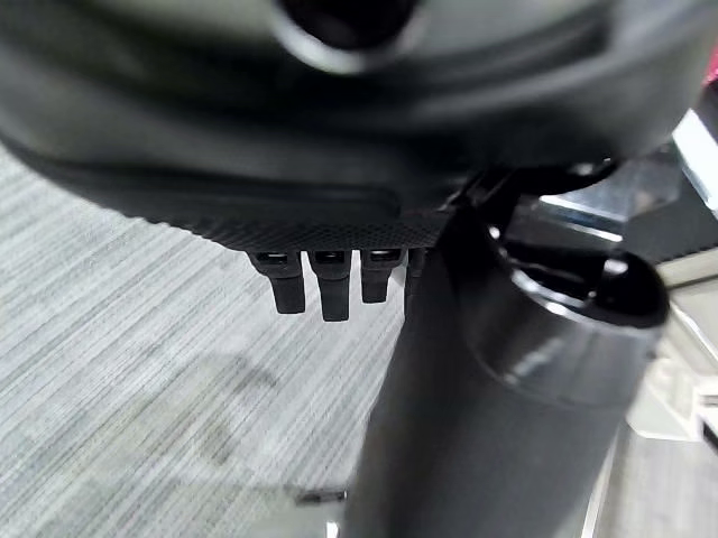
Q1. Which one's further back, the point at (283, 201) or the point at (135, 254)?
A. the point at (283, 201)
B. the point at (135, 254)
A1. B

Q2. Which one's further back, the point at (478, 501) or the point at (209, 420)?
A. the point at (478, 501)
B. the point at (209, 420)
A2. B

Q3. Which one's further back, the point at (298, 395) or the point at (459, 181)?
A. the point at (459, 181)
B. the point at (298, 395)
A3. B

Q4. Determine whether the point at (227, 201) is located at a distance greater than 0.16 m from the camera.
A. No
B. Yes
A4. A

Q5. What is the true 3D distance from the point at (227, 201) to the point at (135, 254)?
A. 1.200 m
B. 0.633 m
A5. B

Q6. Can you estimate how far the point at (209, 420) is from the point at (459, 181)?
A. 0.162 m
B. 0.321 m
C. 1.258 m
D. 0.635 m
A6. D

